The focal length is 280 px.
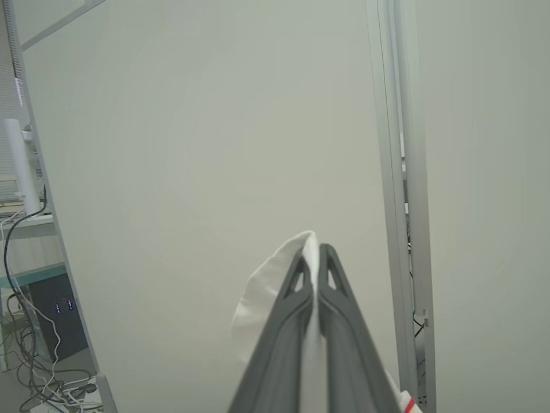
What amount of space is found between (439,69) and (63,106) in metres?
0.715

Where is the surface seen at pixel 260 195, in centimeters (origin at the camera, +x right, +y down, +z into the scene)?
(-2.3, -1.7, 49.3)

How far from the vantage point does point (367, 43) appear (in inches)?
15.06

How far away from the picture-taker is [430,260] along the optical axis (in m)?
0.407

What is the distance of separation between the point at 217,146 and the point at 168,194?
144 millimetres

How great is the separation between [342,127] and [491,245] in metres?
0.275

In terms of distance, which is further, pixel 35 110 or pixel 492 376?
pixel 35 110

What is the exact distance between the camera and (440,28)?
1.136 ft

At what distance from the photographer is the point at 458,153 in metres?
0.364

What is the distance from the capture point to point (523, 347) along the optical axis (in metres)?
0.368

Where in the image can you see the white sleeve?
(266, 299)

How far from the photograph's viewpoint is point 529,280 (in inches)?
13.82

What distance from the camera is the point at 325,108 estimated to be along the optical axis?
42.2 centimetres

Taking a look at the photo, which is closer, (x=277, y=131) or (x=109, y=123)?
(x=277, y=131)

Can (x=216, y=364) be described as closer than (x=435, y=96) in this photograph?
No

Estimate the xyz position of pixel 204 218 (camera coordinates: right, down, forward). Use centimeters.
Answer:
(-12.8, 2.3, 54.5)

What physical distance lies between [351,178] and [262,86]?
0.203 meters

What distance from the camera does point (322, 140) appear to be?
17.06 inches
